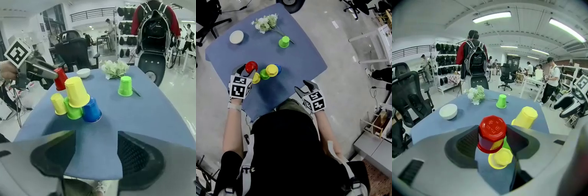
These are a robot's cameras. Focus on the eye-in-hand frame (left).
Would a 9.4cm slot accommodate the blue cup near (91, 110) widthwise?
Yes.
